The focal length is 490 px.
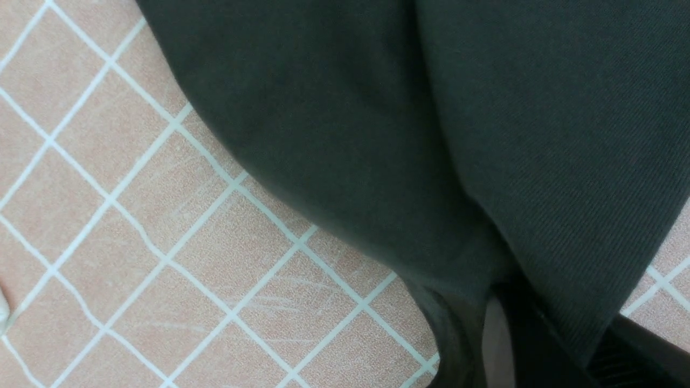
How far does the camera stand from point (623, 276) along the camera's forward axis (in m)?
0.103

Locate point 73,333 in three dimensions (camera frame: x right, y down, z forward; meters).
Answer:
(-0.136, 0.067, 0.243)

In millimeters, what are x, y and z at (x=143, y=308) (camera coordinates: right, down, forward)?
(-98, 52, 235)

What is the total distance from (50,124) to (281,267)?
0.127 meters

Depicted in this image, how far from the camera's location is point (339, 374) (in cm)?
22.5

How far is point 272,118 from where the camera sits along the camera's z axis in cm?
19.1

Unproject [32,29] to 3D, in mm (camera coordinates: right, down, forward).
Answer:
(-144, -78, 223)

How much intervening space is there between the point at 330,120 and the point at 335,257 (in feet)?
0.213

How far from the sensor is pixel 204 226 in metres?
0.225

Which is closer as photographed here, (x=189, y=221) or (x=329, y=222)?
(x=329, y=222)

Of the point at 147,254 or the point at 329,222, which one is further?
the point at 147,254

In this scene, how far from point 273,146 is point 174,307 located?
0.325 feet

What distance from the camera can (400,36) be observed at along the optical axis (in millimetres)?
179

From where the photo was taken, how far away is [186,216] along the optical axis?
0.739 ft

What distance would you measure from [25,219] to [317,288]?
0.484ft

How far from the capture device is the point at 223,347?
0.232m

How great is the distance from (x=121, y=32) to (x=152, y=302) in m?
0.125

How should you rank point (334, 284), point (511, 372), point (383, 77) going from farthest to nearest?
1. point (334, 284)
2. point (383, 77)
3. point (511, 372)

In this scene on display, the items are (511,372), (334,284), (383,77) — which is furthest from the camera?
(334,284)

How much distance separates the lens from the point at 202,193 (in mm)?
222

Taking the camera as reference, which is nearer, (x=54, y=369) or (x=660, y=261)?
(x=660, y=261)

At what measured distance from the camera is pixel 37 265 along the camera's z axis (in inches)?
9.49

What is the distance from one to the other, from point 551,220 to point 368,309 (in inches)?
4.66
